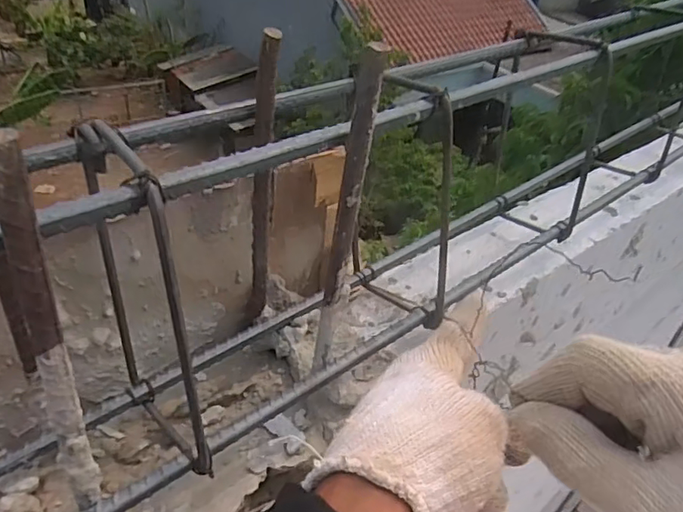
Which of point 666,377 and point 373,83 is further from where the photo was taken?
point 666,377

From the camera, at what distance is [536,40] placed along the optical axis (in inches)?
15.17

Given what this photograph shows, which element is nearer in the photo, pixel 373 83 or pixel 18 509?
pixel 373 83

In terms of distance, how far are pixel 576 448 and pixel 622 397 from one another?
0.100 feet

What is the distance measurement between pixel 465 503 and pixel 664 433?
87 mm

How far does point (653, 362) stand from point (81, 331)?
0.888 feet

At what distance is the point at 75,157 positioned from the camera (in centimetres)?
21.2

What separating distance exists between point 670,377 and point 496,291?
175 millimetres

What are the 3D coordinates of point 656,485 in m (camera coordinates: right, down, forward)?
(0.128, 0.094, 0.224)

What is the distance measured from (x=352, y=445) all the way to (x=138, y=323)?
0.490 ft

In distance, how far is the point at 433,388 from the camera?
24.6 centimetres

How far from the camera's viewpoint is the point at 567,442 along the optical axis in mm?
246

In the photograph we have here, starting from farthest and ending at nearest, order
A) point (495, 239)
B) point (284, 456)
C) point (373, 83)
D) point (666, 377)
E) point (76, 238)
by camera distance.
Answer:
point (495, 239) > point (284, 456) > point (76, 238) > point (666, 377) > point (373, 83)

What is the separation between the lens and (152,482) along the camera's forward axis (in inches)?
9.10

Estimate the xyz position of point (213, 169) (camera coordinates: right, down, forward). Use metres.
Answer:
(-0.045, -0.030, 0.193)

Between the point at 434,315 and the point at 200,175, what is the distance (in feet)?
0.607

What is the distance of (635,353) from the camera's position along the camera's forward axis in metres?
0.240

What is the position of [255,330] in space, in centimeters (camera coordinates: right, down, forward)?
(-4.9, 4.3, 31.4)

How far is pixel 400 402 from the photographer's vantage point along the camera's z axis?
237mm

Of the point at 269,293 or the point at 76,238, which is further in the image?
the point at 269,293

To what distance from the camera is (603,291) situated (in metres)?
0.574

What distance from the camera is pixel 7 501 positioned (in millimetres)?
241

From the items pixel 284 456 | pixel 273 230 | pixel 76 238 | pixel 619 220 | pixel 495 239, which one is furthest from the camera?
pixel 619 220
